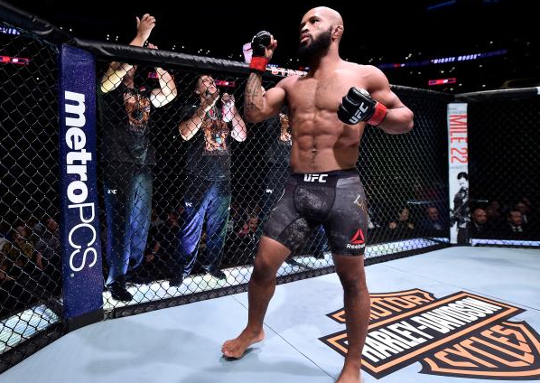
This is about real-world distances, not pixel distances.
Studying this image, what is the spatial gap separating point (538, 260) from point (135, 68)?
3.41 metres

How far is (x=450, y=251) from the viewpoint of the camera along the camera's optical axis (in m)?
3.12

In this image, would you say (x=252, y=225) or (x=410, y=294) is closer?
(x=410, y=294)

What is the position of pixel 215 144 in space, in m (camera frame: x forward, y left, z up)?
(2.39, 0.41, 0.35)

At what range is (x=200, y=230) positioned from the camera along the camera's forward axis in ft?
7.68

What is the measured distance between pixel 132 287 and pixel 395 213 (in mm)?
4482

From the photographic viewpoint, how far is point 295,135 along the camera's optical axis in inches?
52.2

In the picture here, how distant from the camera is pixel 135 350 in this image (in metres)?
1.42

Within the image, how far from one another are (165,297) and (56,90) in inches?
51.4

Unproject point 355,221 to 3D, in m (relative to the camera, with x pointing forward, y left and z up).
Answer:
(1.22, -0.31, -0.11)

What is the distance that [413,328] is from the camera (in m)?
1.66

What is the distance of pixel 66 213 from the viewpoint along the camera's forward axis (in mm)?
1498

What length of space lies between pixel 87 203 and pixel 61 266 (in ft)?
1.05

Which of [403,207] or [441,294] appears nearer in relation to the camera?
[441,294]

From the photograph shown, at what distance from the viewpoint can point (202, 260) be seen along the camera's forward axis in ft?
10.6

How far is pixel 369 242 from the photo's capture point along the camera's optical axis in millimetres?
3629

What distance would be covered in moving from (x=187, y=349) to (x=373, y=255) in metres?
1.98

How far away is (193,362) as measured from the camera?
1.34 m

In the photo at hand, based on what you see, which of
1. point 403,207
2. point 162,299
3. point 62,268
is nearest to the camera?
point 62,268

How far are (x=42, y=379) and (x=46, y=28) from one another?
1444 millimetres

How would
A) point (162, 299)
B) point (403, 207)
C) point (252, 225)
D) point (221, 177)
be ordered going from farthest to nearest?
point (403, 207) > point (252, 225) > point (221, 177) > point (162, 299)

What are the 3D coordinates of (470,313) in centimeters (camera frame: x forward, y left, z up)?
(183, -108, -66)
